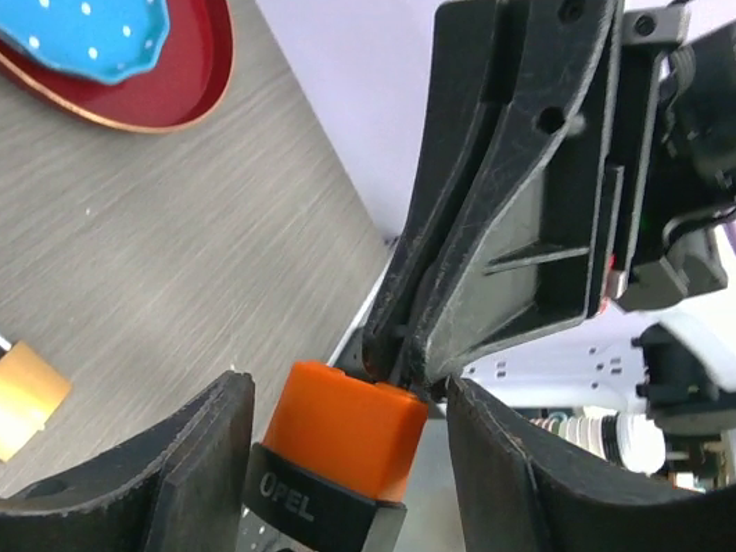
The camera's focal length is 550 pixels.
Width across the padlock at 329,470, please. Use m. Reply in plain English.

About 0.04 m across.

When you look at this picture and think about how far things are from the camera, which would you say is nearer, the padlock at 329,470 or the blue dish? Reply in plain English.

The padlock is nearer the lens.

